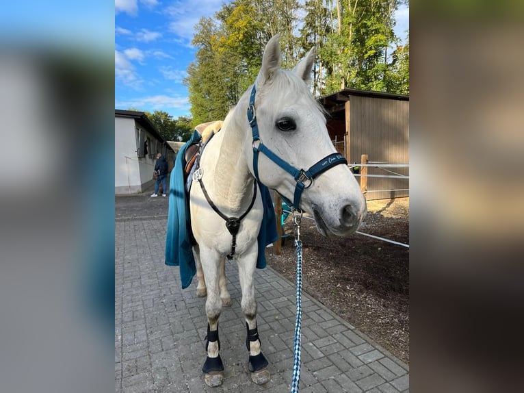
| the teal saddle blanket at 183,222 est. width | 66.9 centimetres |
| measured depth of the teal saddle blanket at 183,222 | 204.3 centimetres |
